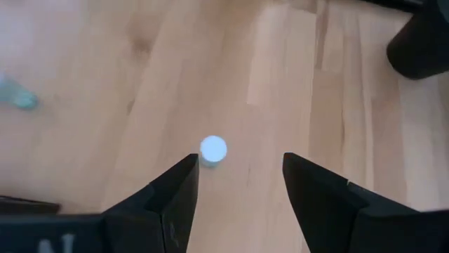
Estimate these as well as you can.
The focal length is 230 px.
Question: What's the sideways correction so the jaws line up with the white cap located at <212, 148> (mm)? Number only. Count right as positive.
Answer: -22

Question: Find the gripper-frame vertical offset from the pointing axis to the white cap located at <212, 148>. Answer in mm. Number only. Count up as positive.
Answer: -45

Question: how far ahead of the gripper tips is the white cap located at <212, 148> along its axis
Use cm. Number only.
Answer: 10.9

